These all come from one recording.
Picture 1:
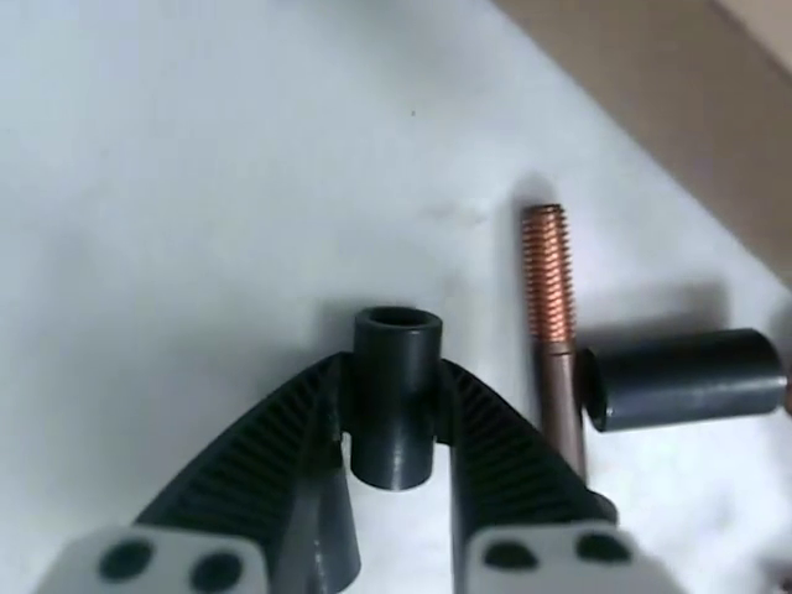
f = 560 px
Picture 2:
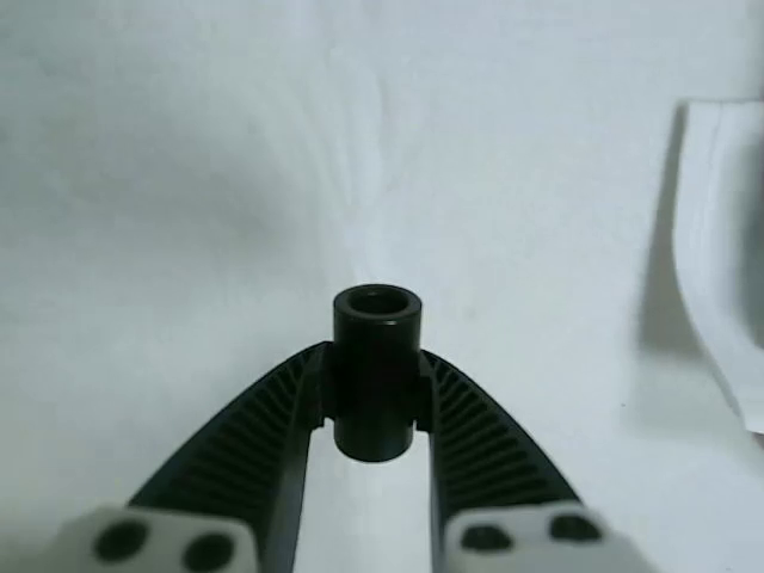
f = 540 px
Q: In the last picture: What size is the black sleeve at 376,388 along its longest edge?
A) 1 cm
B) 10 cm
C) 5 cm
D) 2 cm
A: C
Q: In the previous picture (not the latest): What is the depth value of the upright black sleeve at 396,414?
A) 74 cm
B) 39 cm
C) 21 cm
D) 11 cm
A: D
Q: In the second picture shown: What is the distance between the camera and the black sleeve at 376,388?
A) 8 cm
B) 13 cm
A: B
